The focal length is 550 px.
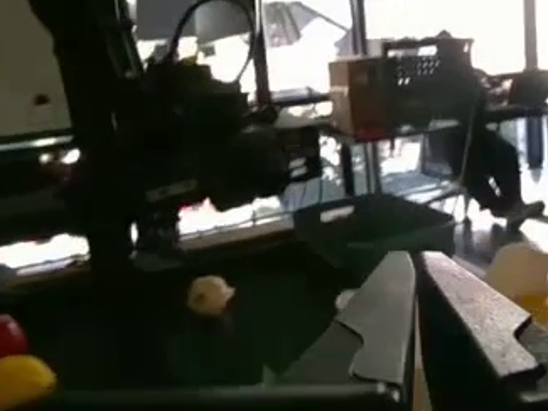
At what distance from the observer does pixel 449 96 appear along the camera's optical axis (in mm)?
2582

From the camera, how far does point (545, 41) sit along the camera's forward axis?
3.823 m

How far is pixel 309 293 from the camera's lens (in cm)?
64.5

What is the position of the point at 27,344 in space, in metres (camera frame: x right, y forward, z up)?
(-0.255, 0.640, -0.147)

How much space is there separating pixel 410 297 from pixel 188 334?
21.20 inches

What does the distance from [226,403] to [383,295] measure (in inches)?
1.97

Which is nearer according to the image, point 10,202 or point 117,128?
point 117,128

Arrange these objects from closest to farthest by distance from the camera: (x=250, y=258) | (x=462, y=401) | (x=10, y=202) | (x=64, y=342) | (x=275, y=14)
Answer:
(x=462, y=401)
(x=64, y=342)
(x=250, y=258)
(x=10, y=202)
(x=275, y=14)

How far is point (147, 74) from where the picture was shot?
21.80 inches

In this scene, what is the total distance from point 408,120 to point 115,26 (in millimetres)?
2113

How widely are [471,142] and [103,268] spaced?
7.663ft

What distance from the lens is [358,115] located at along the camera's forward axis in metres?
2.524

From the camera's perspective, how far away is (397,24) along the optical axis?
11.495ft

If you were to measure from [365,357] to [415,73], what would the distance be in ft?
8.655

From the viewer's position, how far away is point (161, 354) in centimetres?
56.4

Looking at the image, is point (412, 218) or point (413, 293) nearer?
point (413, 293)

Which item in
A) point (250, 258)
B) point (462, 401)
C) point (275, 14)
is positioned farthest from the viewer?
point (275, 14)

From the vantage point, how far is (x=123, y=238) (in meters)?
0.751

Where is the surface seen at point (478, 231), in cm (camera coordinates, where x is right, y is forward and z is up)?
(125.0, 320.9, -16.3)

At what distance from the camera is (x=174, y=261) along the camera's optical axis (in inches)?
30.74

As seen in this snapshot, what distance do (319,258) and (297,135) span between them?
0.555 ft

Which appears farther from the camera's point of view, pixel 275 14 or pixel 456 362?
pixel 275 14

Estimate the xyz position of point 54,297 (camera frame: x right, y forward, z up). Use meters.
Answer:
(-0.265, 0.741, -0.113)
